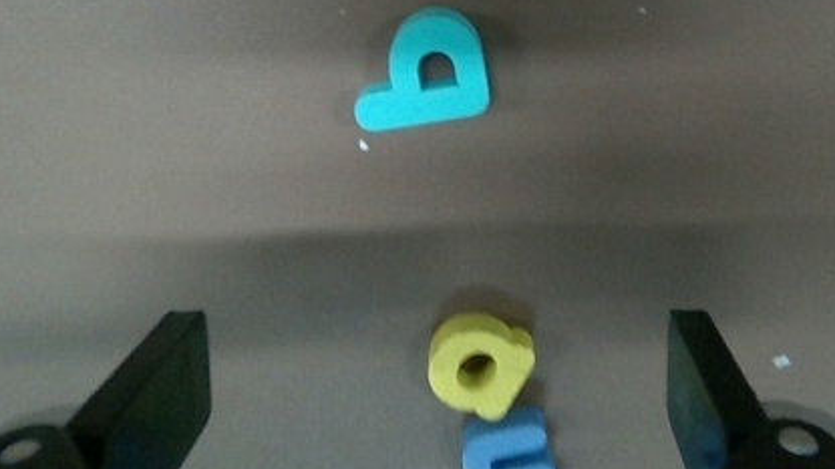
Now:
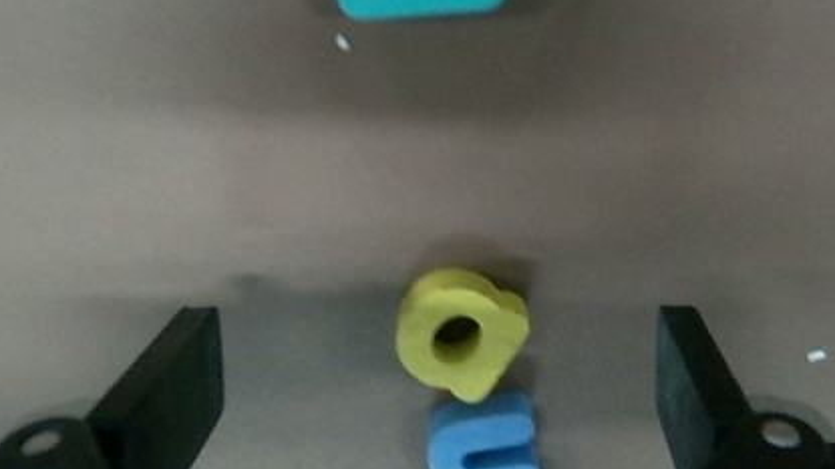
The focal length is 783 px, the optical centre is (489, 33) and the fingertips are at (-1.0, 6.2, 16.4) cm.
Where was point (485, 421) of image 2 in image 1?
[506, 433]
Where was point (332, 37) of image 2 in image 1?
[355, 141]
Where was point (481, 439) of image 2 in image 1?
[504, 447]
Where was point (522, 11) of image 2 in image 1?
[506, 110]
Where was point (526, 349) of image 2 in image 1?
[534, 373]
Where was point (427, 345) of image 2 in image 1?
[453, 377]
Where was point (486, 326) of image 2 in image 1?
[500, 359]
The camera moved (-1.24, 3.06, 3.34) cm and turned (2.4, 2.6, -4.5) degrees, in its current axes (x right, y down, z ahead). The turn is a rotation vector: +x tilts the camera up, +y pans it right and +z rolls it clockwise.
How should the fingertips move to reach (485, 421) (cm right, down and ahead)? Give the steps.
Match in image 1: (506, 433)
Lens distortion: small
Without the rotation = (506, 433) rotated by (-2.4, -2.6, 4.5) degrees = (437, 474)
Disparity in y = 474 - 421 = 53 px
Pixels from centre = 474 - 33 = 441 px
Depth = (focal length * move down - pixels from centre * move ahead) / disparity = (783 * 3.06 - 441 * 3.34) / 53 = (2395.98 - 1472.94) / 53 = 923.04 / 53 = 17.4 cm
Right of the camera = (x - centre x) * depth / focal length = (485 - 489) * 17.4 / 783 = -0.1 cm
Down from the camera = (y - centre y) * depth / focal length = (421 - 33) * 17.4 / 783 = 8.6 cm
From the fingertips = (right, down, depth) - fingertips = (-0.1, 8.6, 17.4) - (-1.0, 6.2, 16.4) = (0.9, 2.4, 1.0) cm
Between the fingers? no
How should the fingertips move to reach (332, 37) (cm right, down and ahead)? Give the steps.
Match in image 1: (355, 141)
Lens distortion: small
Without the rotation = (355, 141) rotated by (-2.4, -2.6, 4.5) degrees = (308, 163)
Disparity in y = 163 - 37 = 126 px
Pixels from centre = 163 - 33 = 130 px
Depth = (focal length * move down - pixels from centre * move ahead) / disparity = (783 * 3.06 - 130 * 3.34) / 126 = (2395.98 - 434.2) / 126 = 1961.78 / 126 = 15.6 cm
Right of the camera = (x - centre x) * depth / focal length = (332 - 489) * 15.6 / 783 = -3.1 cm
Down from the camera = (y - centre y) * depth / focal length = (37 - 33) * 15.6 / 783 = 0.1 cm
From the fingertips = (right, down, depth) - fingertips = (-3.1, 0.1, 15.6) - (-1.0, 6.2, 16.4) = (-2.1, -6.1, -0.8) cm
Between the fingers? no
